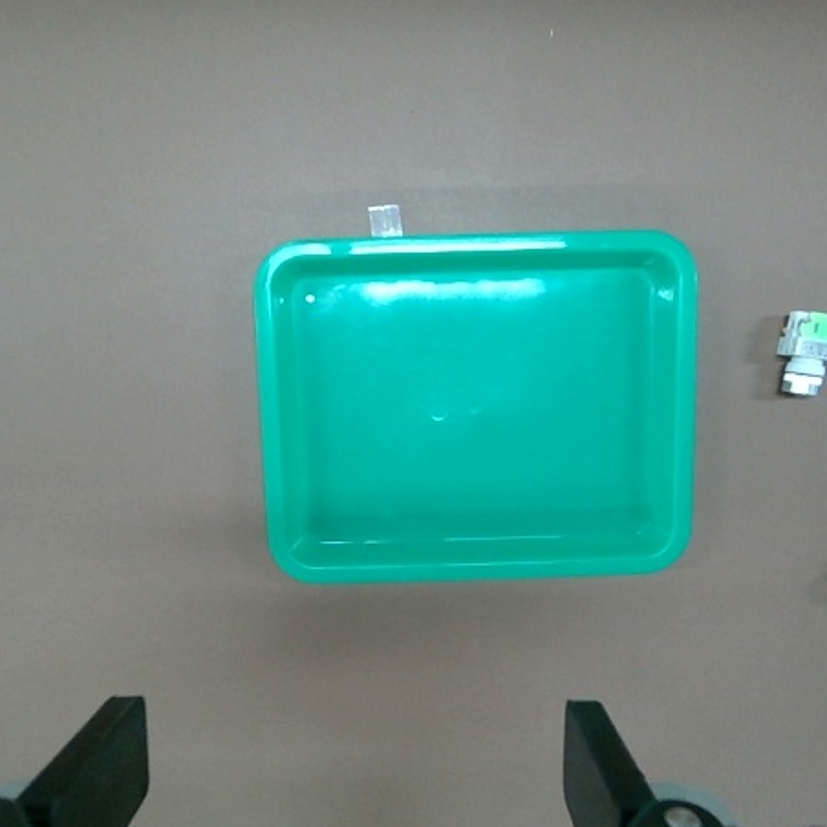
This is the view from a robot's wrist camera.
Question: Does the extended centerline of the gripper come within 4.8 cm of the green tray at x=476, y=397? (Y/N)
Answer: N.

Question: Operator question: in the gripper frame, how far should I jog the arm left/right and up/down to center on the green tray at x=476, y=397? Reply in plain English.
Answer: To line the gripper up with the green tray at x=476, y=397 in its own frame, it should move 7 cm right and 7 cm up.

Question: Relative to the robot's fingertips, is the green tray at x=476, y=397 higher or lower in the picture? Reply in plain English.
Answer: The green tray at x=476, y=397 is higher in the picture.

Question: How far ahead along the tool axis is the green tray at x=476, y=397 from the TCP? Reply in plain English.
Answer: Along the gripper's pointing direction, the green tray at x=476, y=397 lies ahead of the fingertips by 41 cm.

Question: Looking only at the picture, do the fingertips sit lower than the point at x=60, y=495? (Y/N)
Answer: Y.

